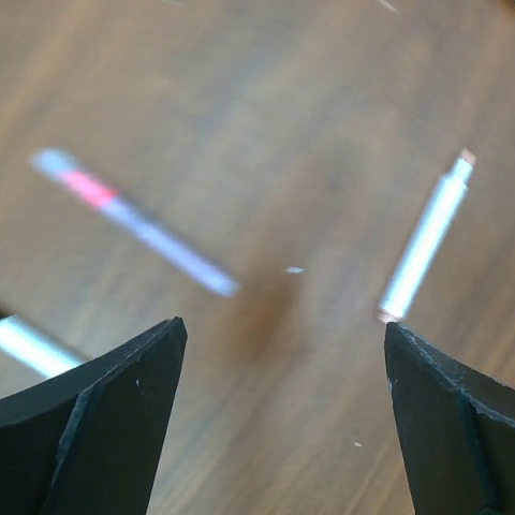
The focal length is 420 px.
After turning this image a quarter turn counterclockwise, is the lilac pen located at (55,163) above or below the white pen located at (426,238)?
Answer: below
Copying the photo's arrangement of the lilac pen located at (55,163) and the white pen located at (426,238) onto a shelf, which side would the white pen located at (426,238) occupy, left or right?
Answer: right
